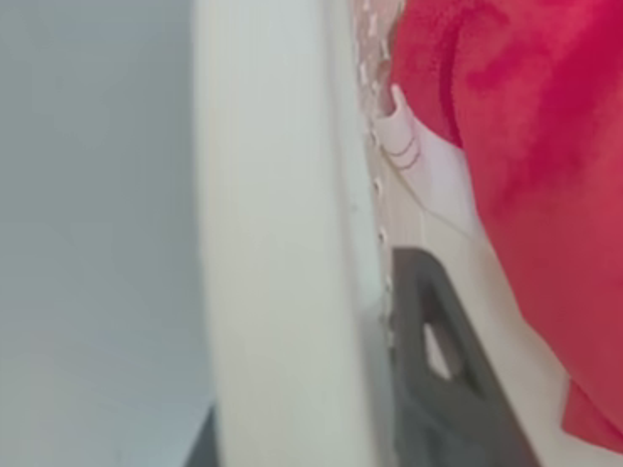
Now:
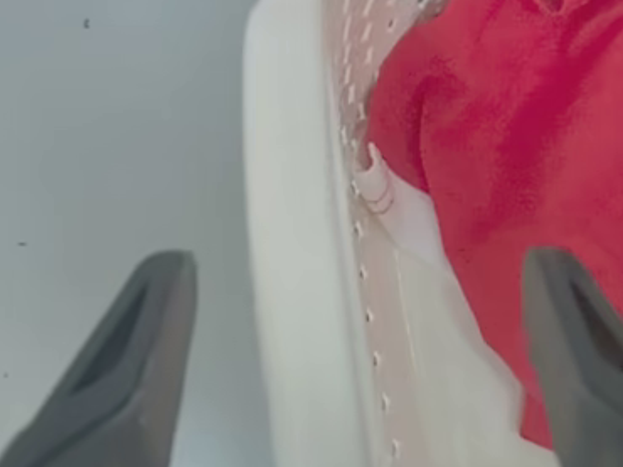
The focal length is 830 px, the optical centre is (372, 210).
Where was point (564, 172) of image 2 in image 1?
out of view
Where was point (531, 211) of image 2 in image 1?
[581, 170]
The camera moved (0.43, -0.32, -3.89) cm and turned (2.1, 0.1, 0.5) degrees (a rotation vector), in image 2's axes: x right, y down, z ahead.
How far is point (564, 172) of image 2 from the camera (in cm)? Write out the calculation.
Match in image 1: out of view, so can't triangulate
Depth: about 23.7 cm
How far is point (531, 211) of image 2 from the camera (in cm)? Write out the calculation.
Match in image 1: (581, 170)
Lens distortion: small
Corrected for the turn = (581, 170) rotated by (-2.1, -0.1, -0.5) degrees = (579, 199)
Parallax in x = 579 - 531 = 48 px
Pixels from centre = 579 - 372 = 207 px
Depth = (focal length * move right - pixels from centre * move ahead) / parallax = (830 * 0.43 - 207 * (-3.89)) / 48 = (356.9 - (-805.23)) / 48 = 1162.13 / 48 = 24.2 cm
